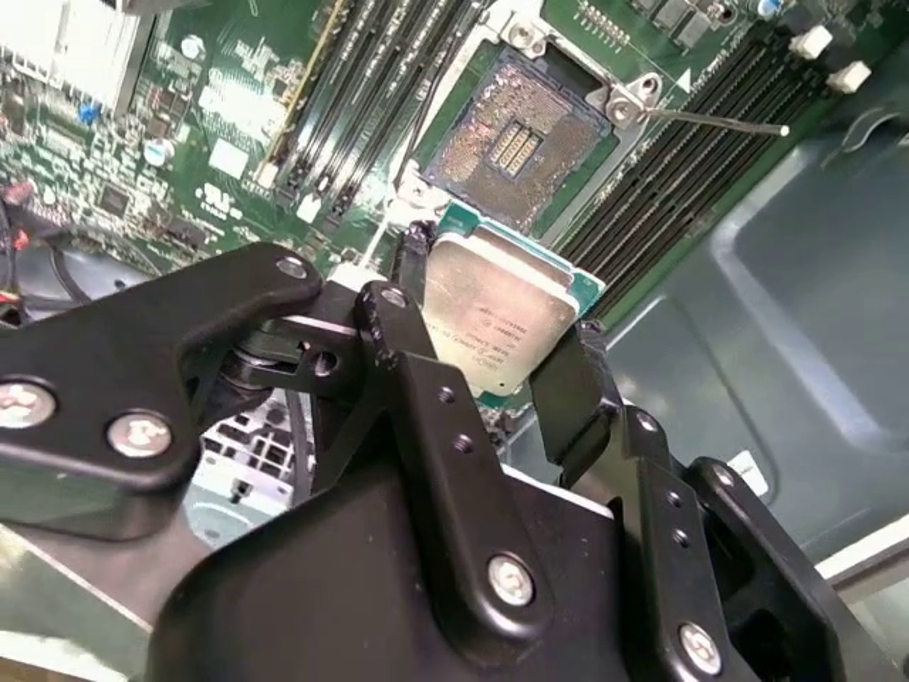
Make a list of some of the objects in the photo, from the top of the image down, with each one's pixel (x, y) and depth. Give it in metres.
- green motherboard: [610, 135], 0.220 m
- black RAM slot: [678, 182], 0.229 m

